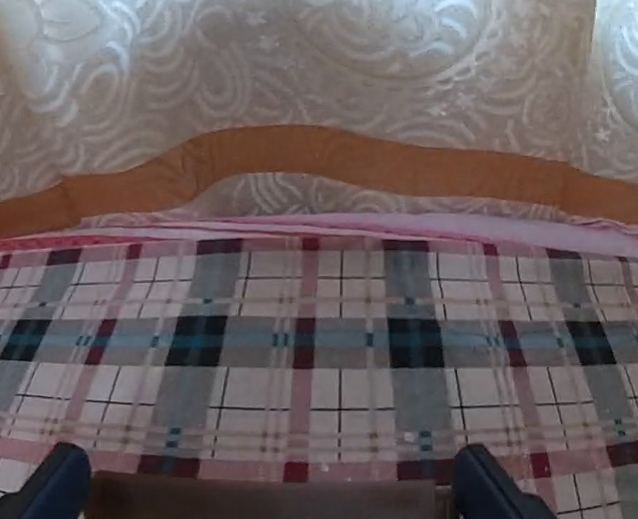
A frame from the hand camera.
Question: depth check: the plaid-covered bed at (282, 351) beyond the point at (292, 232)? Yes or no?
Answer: no

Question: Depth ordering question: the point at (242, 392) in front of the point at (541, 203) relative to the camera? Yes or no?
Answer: yes

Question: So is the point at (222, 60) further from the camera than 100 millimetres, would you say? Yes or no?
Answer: yes

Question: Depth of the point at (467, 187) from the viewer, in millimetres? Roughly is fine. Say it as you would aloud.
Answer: two hundred twenty-three millimetres

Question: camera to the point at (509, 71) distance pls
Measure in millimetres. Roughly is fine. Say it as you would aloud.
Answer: one hundred seventy-six millimetres

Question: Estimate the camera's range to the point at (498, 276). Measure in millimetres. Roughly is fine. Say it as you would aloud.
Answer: one hundred ninety millimetres

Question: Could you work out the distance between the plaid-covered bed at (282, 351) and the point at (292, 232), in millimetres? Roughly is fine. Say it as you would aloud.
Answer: sixty-eight millimetres

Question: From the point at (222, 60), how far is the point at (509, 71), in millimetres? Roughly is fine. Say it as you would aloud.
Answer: one hundred thirty-seven millimetres

